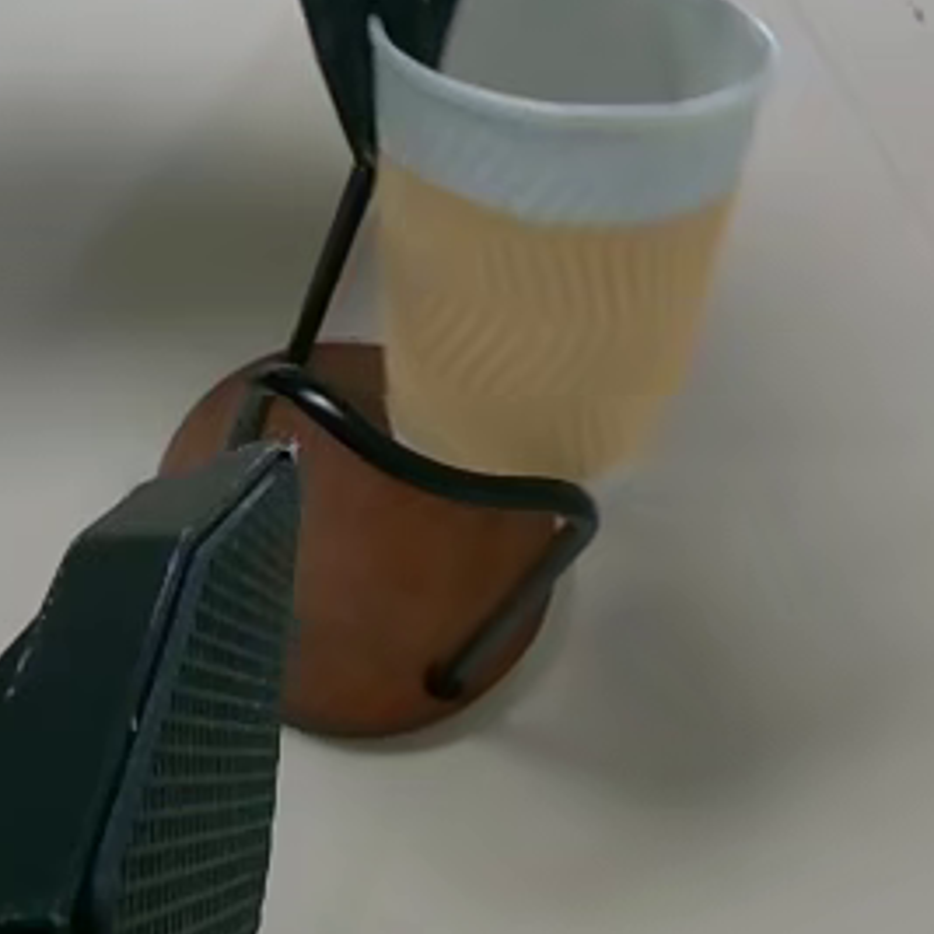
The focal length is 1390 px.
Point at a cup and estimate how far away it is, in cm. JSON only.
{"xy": [561, 166], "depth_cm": 21.6}
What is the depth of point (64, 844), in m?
0.061
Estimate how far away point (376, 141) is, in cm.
23.8
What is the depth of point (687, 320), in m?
0.253
